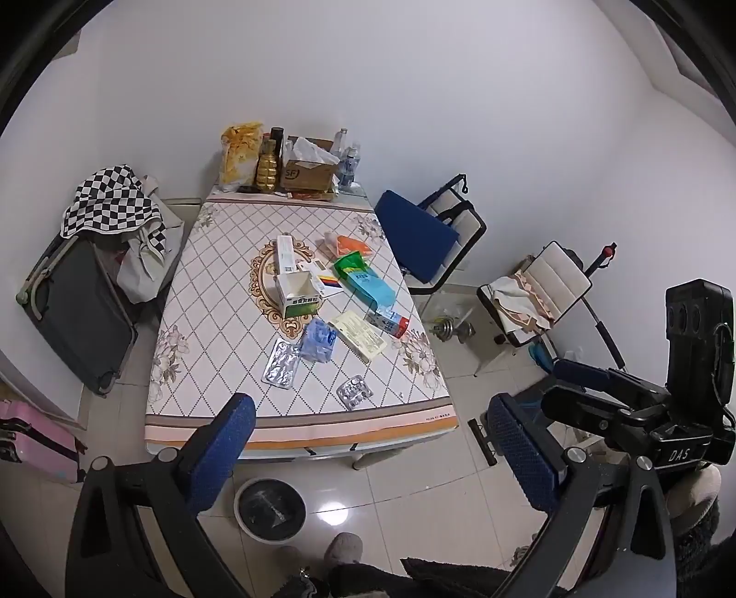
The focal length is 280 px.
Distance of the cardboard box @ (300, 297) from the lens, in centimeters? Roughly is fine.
58 cm.
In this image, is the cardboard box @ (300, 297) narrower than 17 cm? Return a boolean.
True
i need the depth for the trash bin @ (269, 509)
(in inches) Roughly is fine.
29 in.
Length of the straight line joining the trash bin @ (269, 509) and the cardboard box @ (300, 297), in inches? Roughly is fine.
29 in.
